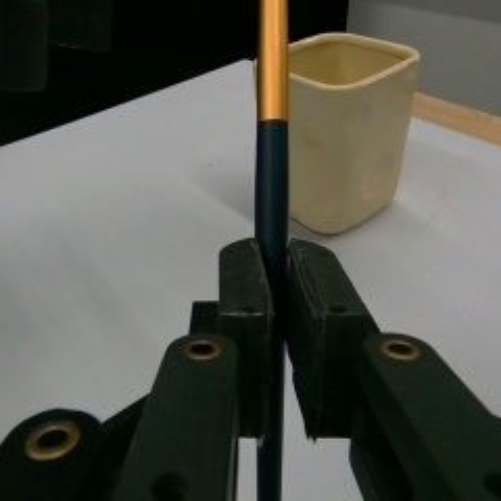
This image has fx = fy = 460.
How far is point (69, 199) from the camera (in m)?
0.382
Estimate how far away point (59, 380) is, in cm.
24.4
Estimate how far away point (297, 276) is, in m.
0.084
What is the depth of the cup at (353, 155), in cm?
31.0
